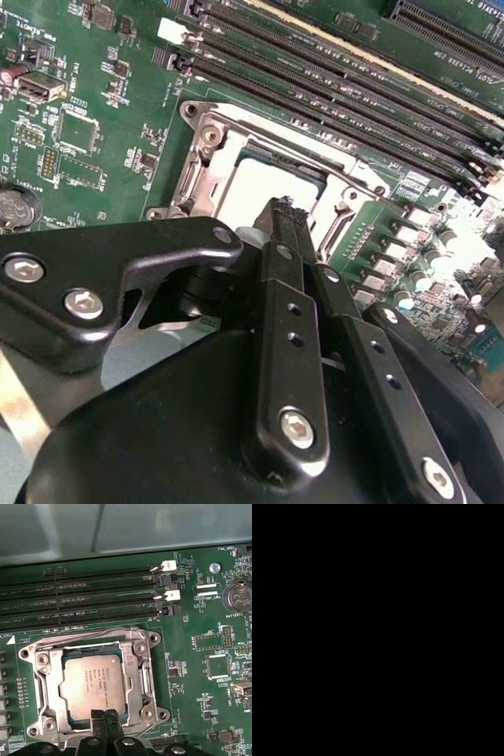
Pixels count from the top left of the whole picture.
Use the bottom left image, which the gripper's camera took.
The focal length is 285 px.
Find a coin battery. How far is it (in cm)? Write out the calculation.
Position in the image: (237, 597)
Edge pixels: (239, 581), (239, 612)
Span in the image = 612 − 581 = 31 px
Real span ≈ 2.3 cm
Depth = focal length × real span ÷ span in the image = 285 × 2.3 ÷ 31 = 21.1 cm
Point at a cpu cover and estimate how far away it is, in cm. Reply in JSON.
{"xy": [141, 683], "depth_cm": 20.1}
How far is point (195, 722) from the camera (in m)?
0.21
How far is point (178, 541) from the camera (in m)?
0.20
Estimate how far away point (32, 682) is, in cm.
20.4
